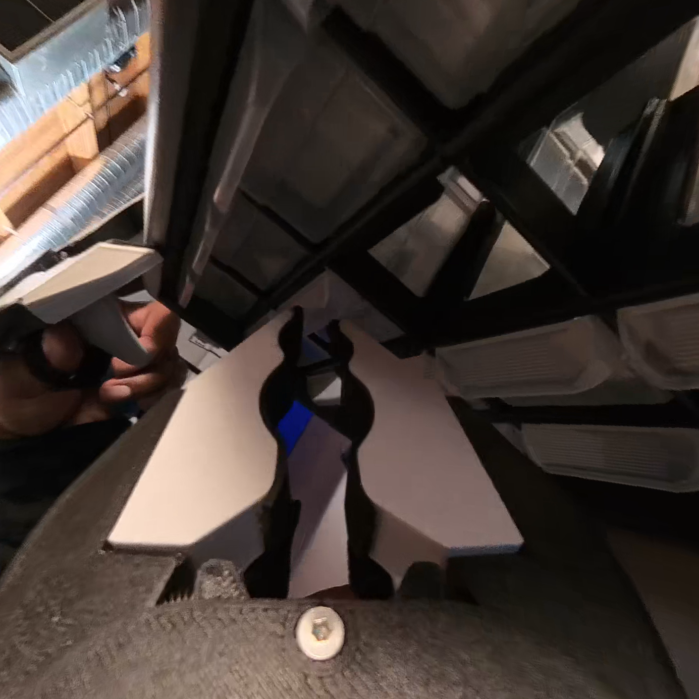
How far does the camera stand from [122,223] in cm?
22.8

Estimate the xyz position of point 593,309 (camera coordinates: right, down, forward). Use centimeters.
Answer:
(5.4, -0.9, 9.6)

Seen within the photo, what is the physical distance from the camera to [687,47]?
0.146 meters

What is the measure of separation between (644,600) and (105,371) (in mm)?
275

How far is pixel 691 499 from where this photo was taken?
139 millimetres

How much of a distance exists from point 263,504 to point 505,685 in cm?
4.1

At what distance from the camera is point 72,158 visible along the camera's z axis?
4.533 m

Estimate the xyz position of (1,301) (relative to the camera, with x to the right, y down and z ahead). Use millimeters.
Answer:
(-167, -23, 182)

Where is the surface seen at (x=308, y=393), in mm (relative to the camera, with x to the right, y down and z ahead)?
(-27, 27, 251)

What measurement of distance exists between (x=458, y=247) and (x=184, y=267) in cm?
11.6

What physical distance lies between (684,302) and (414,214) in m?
0.057

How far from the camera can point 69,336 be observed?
0.605 feet

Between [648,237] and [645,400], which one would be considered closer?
[648,237]

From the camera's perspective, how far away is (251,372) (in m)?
0.100

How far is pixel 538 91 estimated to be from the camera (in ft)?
0.214

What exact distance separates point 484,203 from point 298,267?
79 mm

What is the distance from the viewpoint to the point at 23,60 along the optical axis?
2.001m

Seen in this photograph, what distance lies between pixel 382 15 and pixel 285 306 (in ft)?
0.394

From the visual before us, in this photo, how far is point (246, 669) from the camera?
1.81 inches
